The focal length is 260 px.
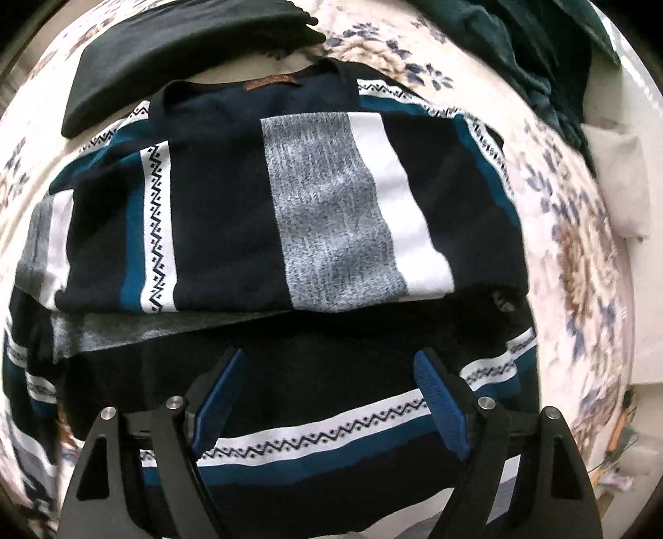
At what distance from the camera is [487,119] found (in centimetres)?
23.2

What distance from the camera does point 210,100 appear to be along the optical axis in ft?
0.575

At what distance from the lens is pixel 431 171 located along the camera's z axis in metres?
0.162

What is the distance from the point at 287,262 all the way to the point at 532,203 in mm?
295

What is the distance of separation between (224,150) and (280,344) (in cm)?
13.5

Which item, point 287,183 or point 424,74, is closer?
point 287,183

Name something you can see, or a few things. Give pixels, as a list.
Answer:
- folded black garment (174, 54)

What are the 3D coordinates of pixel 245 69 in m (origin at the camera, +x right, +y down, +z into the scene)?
(-0.086, -0.232, 0.200)

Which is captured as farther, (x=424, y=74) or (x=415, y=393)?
(x=424, y=74)

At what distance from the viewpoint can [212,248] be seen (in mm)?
140

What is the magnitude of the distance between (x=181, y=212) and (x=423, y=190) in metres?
0.163

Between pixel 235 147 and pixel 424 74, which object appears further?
pixel 424 74

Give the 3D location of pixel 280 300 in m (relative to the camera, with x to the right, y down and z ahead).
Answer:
(-0.023, 0.012, 0.140)

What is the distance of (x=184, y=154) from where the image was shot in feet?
0.478

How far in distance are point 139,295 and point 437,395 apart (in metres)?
0.168

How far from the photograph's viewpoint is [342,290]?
0.143 meters

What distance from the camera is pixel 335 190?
15.1 cm

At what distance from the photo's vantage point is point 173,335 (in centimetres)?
14.3
